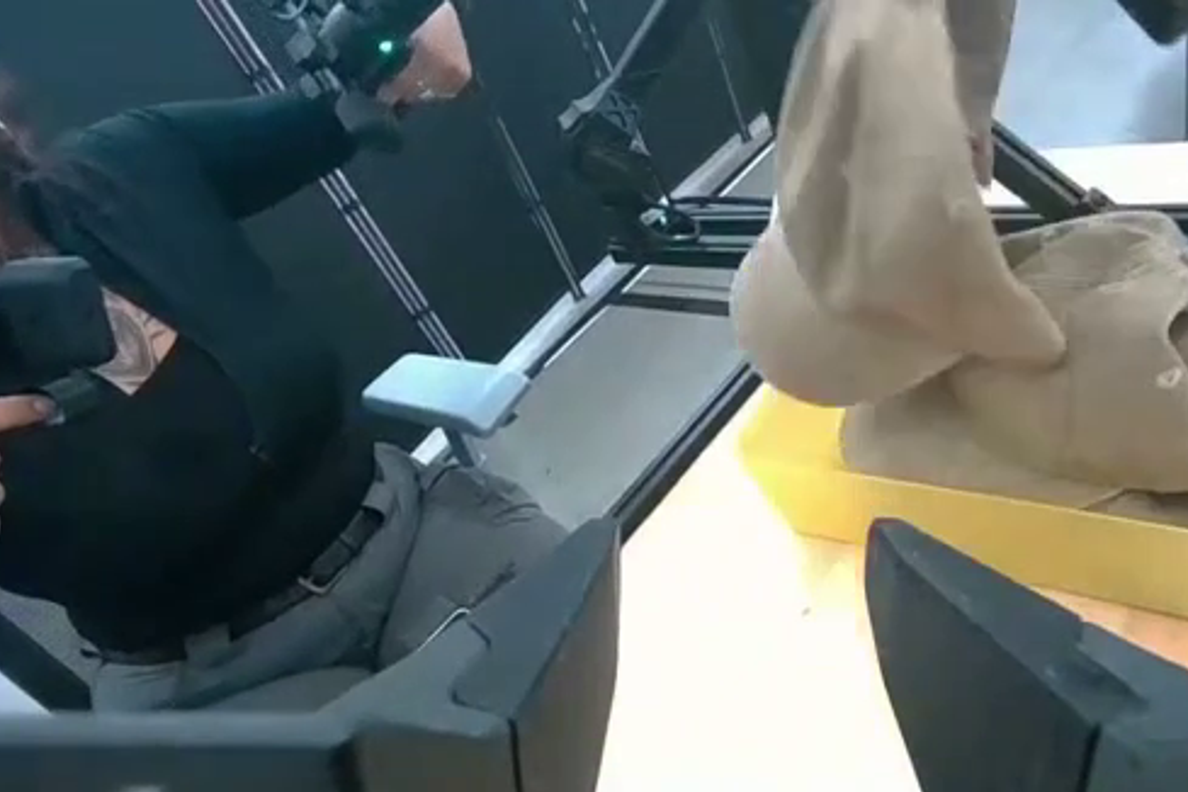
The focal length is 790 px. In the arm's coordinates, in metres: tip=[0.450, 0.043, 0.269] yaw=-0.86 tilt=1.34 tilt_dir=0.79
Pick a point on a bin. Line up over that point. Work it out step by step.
Bin: at (1050, 521)
Where the gripper would land: below the image
Offset right in the image: about 0.107 m
Offset up in the image: about 0.182 m
Image right, in the arm's axes = (cos(yaw), sin(yaw)) = (cos(-0.86), sin(-0.86)) = (0.652, -0.758)
Image up, in the arm's axes = (-sin(yaw), cos(yaw)) = (0.758, 0.652)
Move = offset right * image right + offset up * image up = 0.107 * (0.652, -0.758) + 0.182 * (0.758, 0.652) = (0.208, 0.038) m
Target = tip + move = (0.450, 0.043) + (0.208, 0.038) = (0.658, 0.081) m
Length of the move = sqrt(0.208^2 + 0.038^2) = 0.211 m
Lined up before moving (within 0.02 m)? 0.211 >= 0.02, so no
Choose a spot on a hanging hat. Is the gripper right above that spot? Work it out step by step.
Hanging hat: at (878, 232)
Where the gripper would land: below the image
Offset right in the image: about 0.057 m
Offset up in the image: about 0.189 m
Image right, in the arm's axes = (cos(yaw), sin(yaw)) = (cos(-0.86), sin(-0.86)) = (0.652, -0.758)
Image up, in the arm's axes = (-sin(yaw), cos(yaw)) = (0.758, 0.652)
Move = offset right * image right + offset up * image up = 0.057 * (0.652, -0.758) + 0.189 * (0.758, 0.652) = (0.180, 0.080) m
Target = tip + move = (0.450, 0.043) + (0.180, 0.080) = (0.630, 0.123) m
Length of the move = sqrt(0.180^2 + 0.080^2) = 0.197 m
Lined up (within 0.02 m)? 0.197 >= 0.02, so no
